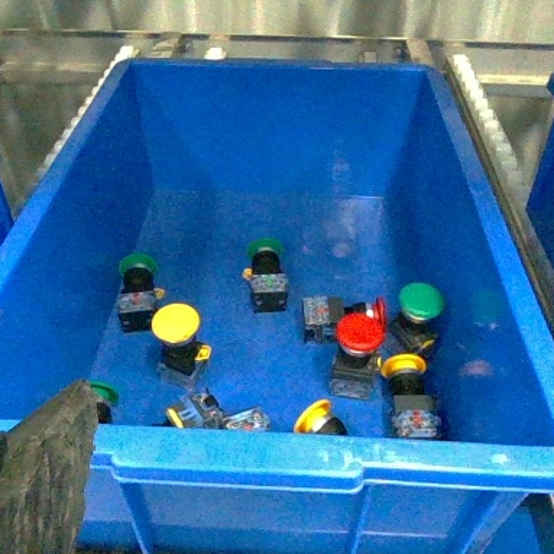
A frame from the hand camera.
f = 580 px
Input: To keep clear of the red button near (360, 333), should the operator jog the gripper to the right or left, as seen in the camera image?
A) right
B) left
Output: B) left
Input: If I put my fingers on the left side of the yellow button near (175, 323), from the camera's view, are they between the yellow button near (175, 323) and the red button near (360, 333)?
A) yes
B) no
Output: B) no
